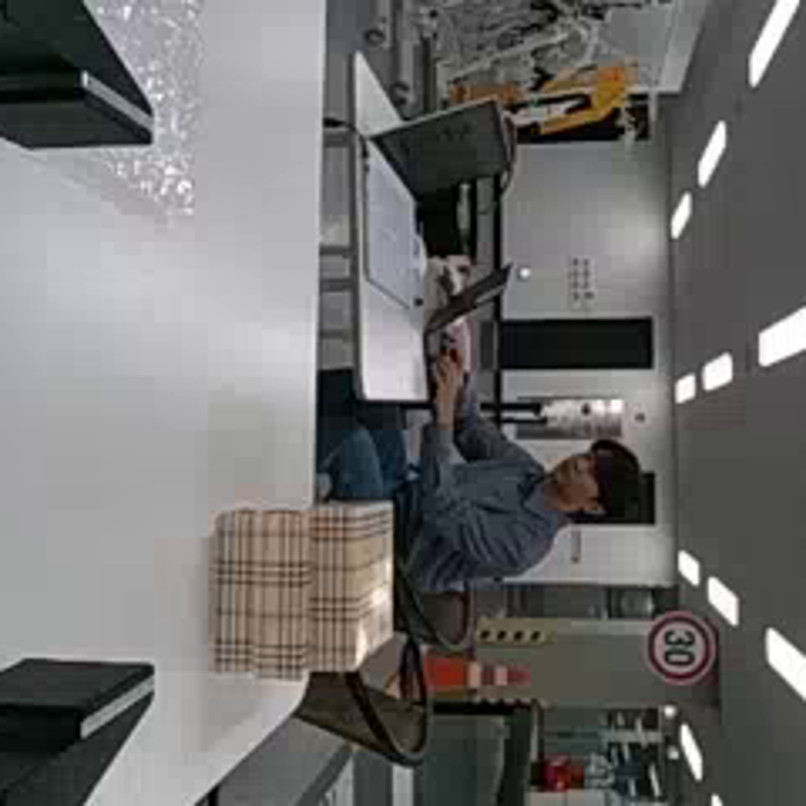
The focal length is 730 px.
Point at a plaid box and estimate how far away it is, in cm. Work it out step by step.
Position in the image: (350, 525)
Opposite edges: (350, 505), (350, 669)
Span in the image = 669 - 505 = 164 px
True span ≈ 10.3 cm
Distance = focal length * true span / span in the image = 730 * 10.3 / 164 = 45.8 cm
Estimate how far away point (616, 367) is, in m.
8.11
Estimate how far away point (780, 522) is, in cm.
514.3
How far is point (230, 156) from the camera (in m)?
0.50
